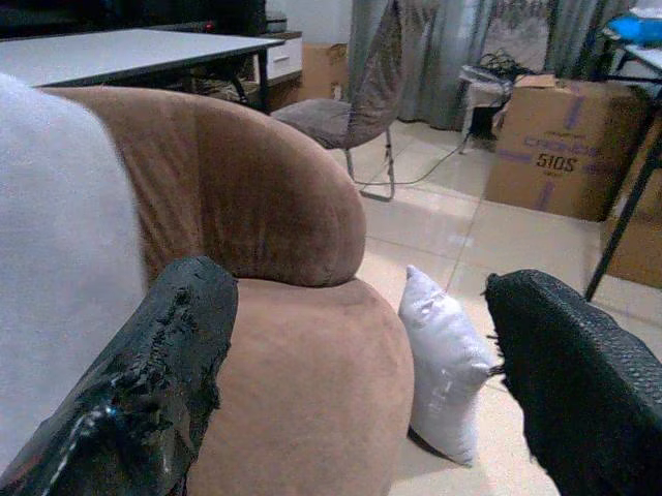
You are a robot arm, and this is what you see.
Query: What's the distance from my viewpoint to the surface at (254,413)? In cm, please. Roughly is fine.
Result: 55 centimeters.
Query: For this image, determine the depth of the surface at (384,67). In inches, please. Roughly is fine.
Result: 54 inches.
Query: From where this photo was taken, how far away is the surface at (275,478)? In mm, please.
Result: 491 millimeters.
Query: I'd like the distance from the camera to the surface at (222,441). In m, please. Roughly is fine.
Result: 0.52 meters.
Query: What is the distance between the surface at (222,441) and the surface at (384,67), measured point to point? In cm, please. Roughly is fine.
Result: 123 centimeters.
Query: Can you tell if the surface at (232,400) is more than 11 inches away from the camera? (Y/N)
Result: Y.
